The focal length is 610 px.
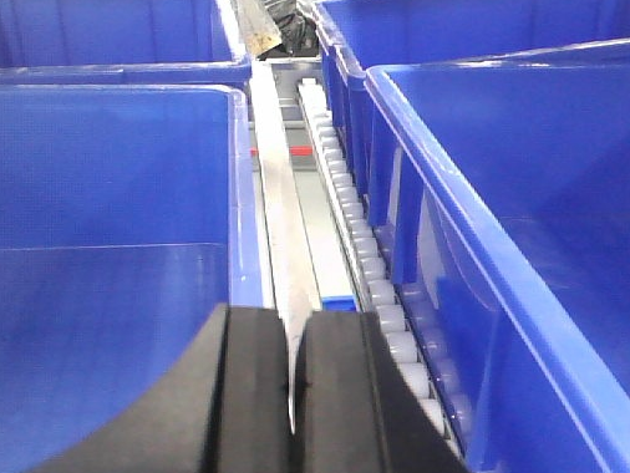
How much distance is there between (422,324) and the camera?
1.632 feet

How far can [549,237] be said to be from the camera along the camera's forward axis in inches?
25.00

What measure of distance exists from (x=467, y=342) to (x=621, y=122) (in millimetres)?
359

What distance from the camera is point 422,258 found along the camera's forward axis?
47.8cm

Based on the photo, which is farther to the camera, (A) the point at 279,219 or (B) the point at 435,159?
(A) the point at 279,219

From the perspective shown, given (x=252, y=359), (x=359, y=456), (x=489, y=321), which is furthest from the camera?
(x=489, y=321)

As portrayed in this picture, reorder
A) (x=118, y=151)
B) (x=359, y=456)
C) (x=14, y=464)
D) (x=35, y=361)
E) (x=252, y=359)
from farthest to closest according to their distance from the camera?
(x=118, y=151), (x=35, y=361), (x=14, y=464), (x=252, y=359), (x=359, y=456)

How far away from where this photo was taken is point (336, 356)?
100 mm

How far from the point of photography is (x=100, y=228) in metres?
0.553

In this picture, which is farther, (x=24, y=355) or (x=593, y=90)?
(x=593, y=90)

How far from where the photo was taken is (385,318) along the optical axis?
1.731ft

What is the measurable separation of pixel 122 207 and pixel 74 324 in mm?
117

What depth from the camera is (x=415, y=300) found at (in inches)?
20.30

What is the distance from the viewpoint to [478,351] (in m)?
0.372

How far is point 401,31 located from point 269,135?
0.268m

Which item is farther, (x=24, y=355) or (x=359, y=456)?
(x=24, y=355)

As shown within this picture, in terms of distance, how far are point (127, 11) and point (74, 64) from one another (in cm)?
11.8

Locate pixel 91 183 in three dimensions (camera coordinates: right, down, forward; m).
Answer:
(-0.197, -0.047, 0.530)

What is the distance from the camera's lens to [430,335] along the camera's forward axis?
0.483m

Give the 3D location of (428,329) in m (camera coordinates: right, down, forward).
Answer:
(0.087, 0.071, 0.483)

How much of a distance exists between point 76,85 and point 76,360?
222mm

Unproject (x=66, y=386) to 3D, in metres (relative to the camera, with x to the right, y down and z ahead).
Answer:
(-0.174, 0.105, 0.427)

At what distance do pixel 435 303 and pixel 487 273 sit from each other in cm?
15.2
